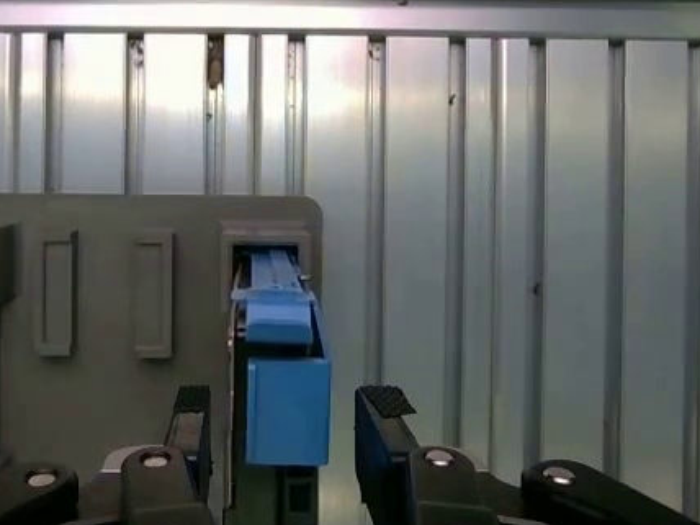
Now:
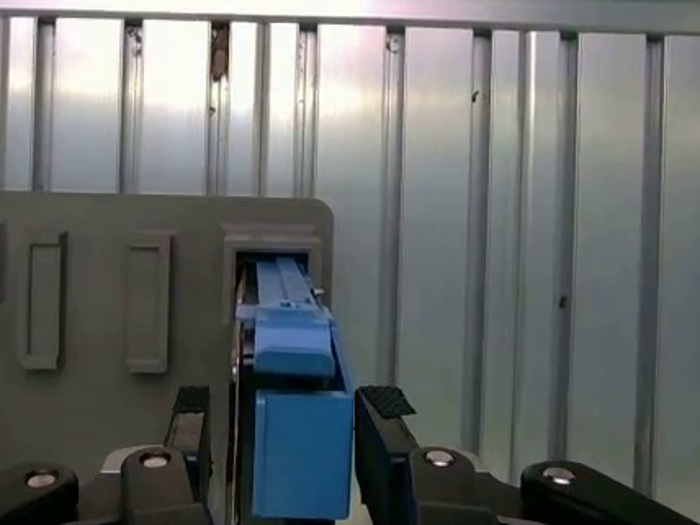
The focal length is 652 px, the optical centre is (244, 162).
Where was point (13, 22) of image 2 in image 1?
[25, 37]
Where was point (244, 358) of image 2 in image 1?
[238, 332]
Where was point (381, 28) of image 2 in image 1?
[364, 38]
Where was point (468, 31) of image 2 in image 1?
[444, 40]
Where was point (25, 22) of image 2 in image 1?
[35, 37]
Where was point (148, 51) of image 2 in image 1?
[149, 62]
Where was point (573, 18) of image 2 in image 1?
[541, 26]
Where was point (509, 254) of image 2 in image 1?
[485, 244]
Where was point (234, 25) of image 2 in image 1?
[228, 37]
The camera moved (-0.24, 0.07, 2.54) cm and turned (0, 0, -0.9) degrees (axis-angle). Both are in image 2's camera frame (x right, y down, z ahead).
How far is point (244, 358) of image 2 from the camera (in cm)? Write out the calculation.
In image 1: (238, 332)
Lens distortion: small
Corrected for the turn = (238, 332) rotated by (0, 0, 0.9) degrees = (235, 332)
Parallax in y = 332 − 358 = -26 px
Pixels from centre = 332 − 162 = 170 px
Depth = (focal length × move down − pixels from centre × move ahead) / parallax = (652 × 0.07 − 170 × 2.54) / (-26) = (45.64 − 431.8) / (-26) = -386.16 / (-26) = 14.9 cm
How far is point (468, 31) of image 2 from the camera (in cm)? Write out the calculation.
In image 1: (444, 40)
Lens distortion: small
Corrected for the turn = (444, 40) rotated by (0, 0, 0.9) degrees = (446, 43)
Parallax in x = 446 − 468 = -22 px
Pixels from centre = 446 − 244 = 202 px
Depth = (focal length × move right − pixels from centre × move ahead) / parallax = (652 × (-0.24) − 202 × 2.54) / (-22) = (-156.48 − 513.08) / (-22) = -669.56 / (-22) = 30.4 cm
